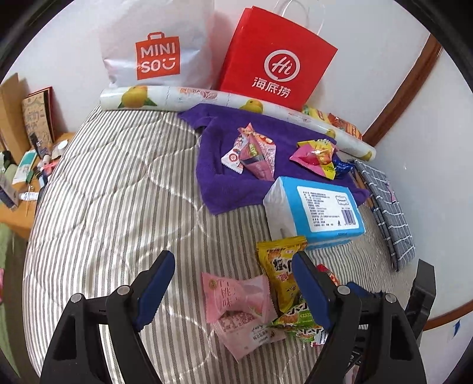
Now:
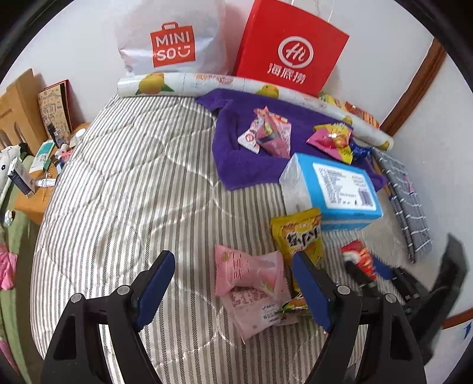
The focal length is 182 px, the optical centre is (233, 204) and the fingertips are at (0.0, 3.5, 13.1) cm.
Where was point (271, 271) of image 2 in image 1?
[258, 296]
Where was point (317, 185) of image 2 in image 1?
[302, 209]
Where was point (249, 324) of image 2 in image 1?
[241, 346]
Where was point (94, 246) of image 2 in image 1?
[83, 274]
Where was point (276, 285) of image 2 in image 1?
[263, 309]
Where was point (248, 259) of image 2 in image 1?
[235, 287]
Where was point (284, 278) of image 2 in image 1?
[271, 300]
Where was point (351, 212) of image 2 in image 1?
[334, 233]
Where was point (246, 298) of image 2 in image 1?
[235, 323]
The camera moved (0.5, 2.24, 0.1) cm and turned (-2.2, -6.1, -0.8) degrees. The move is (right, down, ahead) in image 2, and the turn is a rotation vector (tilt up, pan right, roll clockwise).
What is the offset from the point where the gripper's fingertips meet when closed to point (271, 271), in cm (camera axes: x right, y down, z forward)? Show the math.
Same point in image 1: (258, 296)
Lens distortion: too large to triangulate
Depth ≈ 16.4 cm
Right of the camera ≈ 3.6 cm
Down from the camera ≈ 6.4 cm
Offset = (right, down, depth) - fingertips = (3.6, 6.4, 16.4) - (0.0, 3.5, 13.1) = (3.6, 2.9, 3.3) cm
If I closed now, would that point be between the fingertips? no
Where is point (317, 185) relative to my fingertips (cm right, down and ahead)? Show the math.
Same point in image 1: (302, 209)
Lens distortion: too large to triangulate
Depth ≈ 19.6 cm
Right of the camera ≈ 9.9 cm
Down from the camera ≈ -2.3 cm
Offset = (right, down, depth) - fingertips = (9.9, -2.3, 19.6) - (0.0, 3.5, 13.1) = (9.9, -5.8, 6.5) cm
If I closed now, would that point be between the fingertips? no
